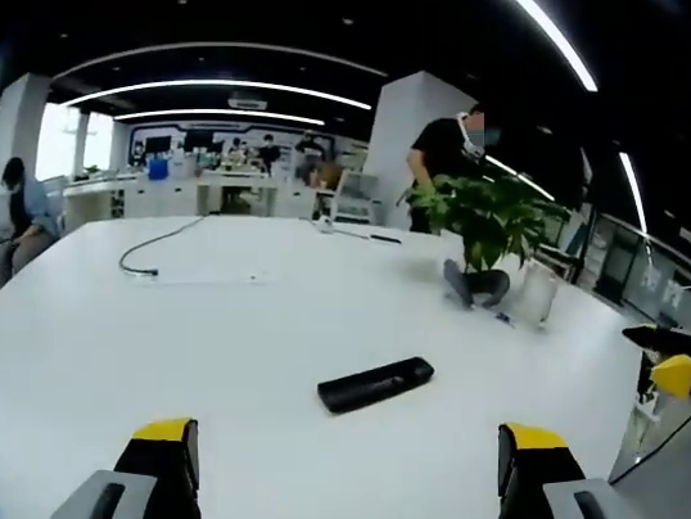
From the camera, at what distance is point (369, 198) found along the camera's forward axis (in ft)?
9.402

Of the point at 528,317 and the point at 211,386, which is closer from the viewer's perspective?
the point at 211,386

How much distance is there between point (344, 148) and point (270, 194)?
7.526 ft

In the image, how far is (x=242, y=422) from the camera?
21.1 centimetres

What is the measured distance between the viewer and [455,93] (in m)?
2.587

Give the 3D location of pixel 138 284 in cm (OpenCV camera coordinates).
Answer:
(-38.7, 3.4, 39.7)

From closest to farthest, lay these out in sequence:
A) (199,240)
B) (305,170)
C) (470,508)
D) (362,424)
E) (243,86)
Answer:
(470,508)
(362,424)
(199,240)
(305,170)
(243,86)

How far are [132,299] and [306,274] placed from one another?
0.355 m

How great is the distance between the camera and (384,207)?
294.8cm

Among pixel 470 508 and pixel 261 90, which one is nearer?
pixel 470 508

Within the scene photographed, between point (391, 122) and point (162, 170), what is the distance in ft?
8.832

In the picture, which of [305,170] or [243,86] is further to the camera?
[243,86]

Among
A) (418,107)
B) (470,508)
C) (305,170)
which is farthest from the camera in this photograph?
(305,170)

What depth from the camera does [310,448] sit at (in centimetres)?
19.8

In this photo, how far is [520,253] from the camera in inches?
23.01

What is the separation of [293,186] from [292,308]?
233.1 centimetres

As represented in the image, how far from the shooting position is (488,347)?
0.409 metres

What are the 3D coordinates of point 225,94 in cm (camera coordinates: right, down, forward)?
(-198.9, -281.2, 361.7)

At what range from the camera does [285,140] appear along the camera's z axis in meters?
4.169

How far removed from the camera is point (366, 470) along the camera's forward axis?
183 millimetres

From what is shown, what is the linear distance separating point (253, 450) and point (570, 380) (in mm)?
512

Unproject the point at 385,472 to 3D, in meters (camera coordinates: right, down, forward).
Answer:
(0.035, 0.185, 0.183)

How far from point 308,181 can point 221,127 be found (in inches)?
92.21
